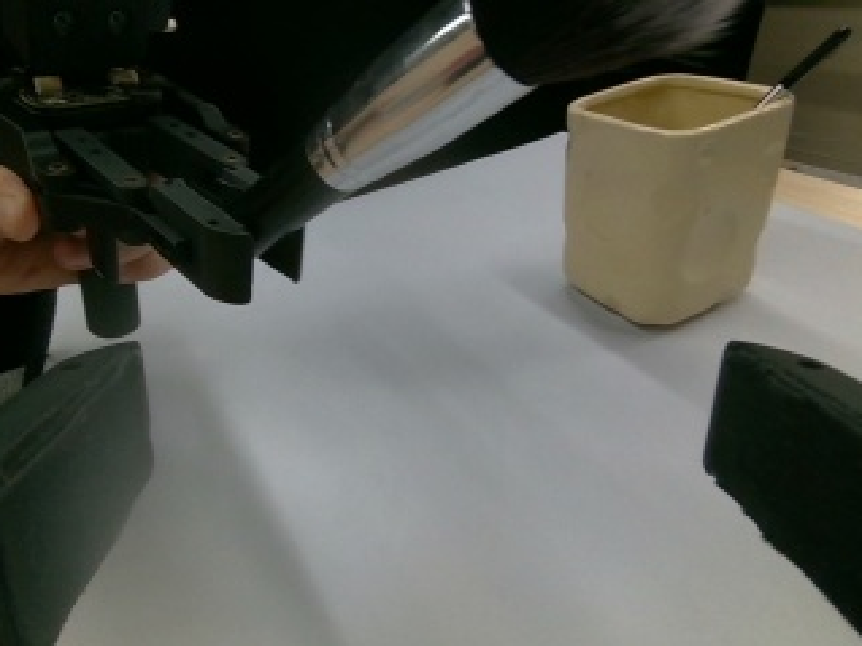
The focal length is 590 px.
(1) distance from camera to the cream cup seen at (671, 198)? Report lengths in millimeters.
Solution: Depth: 267 mm.
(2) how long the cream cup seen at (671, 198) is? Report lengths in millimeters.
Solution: 137 mm end to end.
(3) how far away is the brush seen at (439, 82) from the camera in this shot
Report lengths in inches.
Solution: Depth: 4.0 in.
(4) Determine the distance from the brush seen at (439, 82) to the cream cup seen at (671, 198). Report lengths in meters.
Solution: Around 0.207 m, point to point.
